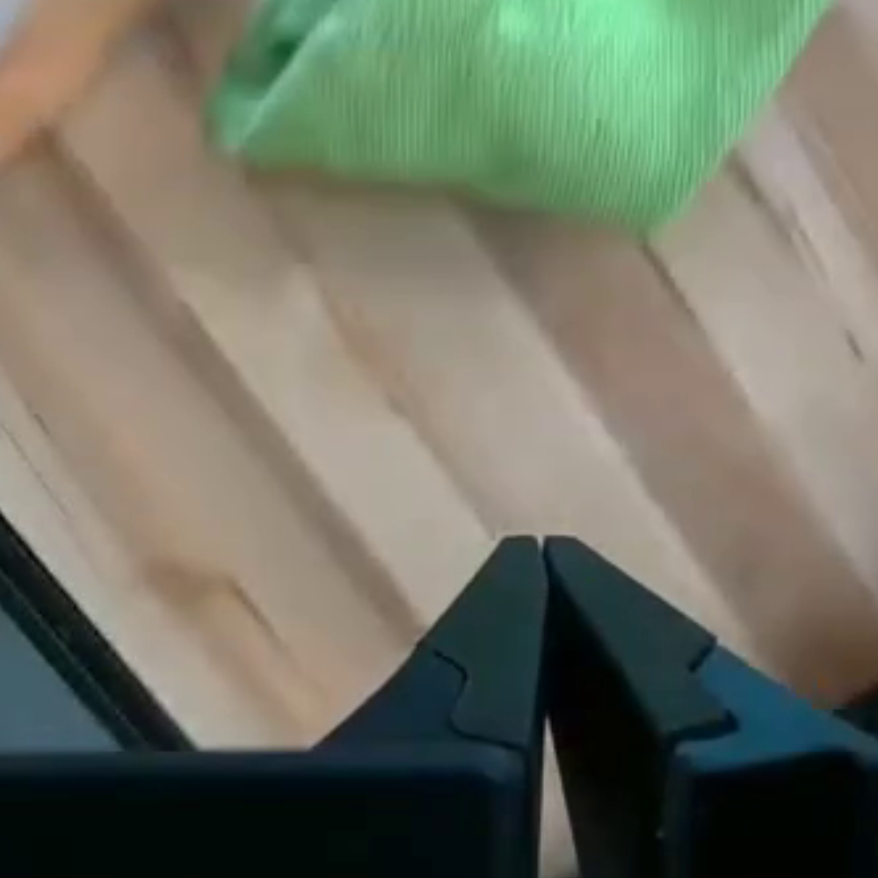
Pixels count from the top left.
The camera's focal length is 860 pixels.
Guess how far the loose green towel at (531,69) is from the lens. 0.214 m.
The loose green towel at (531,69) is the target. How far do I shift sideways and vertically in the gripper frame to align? 0.005 m right and 0.064 m up.
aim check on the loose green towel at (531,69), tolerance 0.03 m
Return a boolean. False
